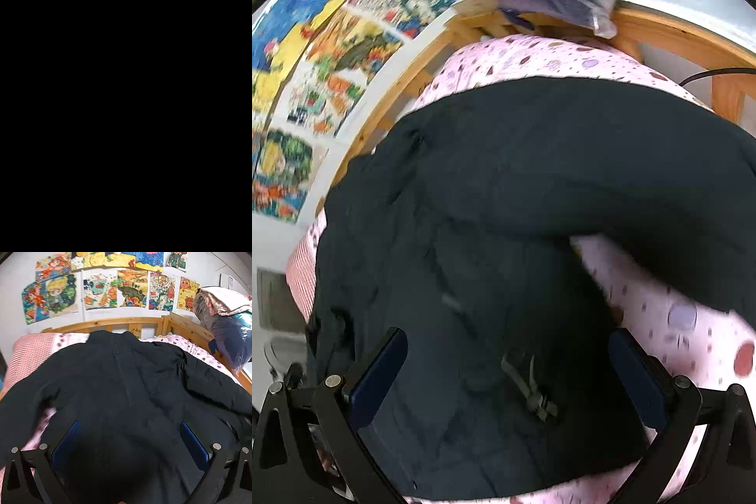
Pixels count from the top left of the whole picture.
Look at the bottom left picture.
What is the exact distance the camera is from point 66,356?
34.2 cm

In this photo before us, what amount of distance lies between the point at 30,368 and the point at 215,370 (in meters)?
0.65

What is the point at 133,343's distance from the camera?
428 mm

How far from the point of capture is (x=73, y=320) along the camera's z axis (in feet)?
2.76

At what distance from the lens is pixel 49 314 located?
73.3 centimetres

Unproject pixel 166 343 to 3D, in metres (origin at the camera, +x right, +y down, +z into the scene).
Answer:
(0.164, -0.140, 0.453)

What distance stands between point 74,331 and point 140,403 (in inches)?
34.28

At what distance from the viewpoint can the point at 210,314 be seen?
1.419ft

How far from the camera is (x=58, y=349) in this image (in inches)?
15.72

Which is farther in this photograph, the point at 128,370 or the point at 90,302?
the point at 90,302

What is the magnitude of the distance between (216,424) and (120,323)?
3.081 feet

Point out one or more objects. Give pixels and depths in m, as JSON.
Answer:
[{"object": "pink patterned bed", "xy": [31, 353], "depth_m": 0.329}, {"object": "large black jacket", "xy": [124, 387], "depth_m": 0.281}]

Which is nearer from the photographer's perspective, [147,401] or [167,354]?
[147,401]

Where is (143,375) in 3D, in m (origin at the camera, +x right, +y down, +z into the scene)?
(0.050, -0.008, 0.349)

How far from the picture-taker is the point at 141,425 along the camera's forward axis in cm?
22.0

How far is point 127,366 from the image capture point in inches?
13.98

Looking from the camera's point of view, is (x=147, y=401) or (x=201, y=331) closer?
(x=147, y=401)

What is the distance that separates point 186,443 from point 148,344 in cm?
39.6
